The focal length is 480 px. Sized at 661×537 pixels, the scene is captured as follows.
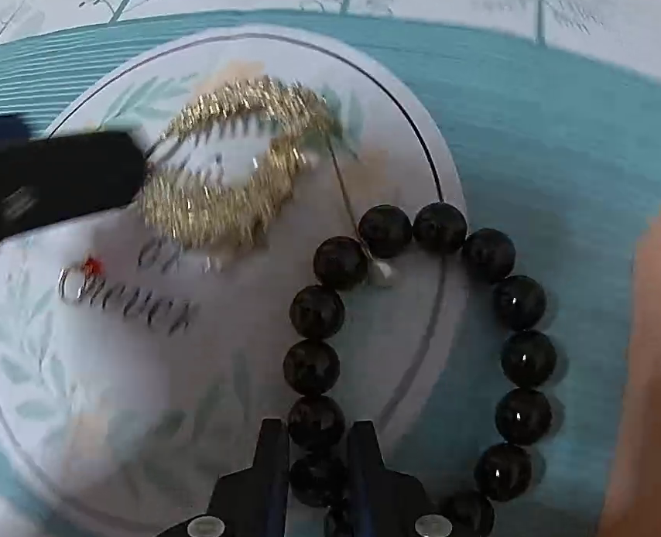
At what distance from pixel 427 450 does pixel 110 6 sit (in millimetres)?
271

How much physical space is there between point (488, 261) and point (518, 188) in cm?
3.2

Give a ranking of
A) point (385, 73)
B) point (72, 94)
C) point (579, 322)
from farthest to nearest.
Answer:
point (72, 94), point (385, 73), point (579, 322)

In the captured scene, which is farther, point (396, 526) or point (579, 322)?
point (579, 322)

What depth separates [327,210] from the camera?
0.150 metres

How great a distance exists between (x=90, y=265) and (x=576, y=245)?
0.167 metres

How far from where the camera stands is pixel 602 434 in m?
0.113

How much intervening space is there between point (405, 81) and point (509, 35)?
0.164ft

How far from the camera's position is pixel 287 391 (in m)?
0.134

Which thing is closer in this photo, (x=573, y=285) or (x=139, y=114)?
(x=573, y=285)

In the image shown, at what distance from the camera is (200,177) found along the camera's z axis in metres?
0.161

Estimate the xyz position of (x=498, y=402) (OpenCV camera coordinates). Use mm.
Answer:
(46, 35, 118)

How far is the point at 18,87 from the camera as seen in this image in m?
0.216

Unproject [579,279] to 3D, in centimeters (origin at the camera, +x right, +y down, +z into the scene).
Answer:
(7.5, 0.2, 12.9)

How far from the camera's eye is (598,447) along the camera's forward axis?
112 millimetres

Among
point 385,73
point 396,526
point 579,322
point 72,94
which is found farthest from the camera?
point 72,94

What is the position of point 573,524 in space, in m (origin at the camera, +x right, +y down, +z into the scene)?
(0.070, 0.069, 0.106)

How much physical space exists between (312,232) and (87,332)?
88 millimetres

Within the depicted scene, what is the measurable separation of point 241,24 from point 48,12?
16.6 centimetres

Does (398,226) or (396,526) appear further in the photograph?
(398,226)

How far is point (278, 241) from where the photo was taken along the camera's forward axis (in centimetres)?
14.9

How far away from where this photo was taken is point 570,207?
13.6 cm

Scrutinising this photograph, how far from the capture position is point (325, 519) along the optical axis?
11.6 cm
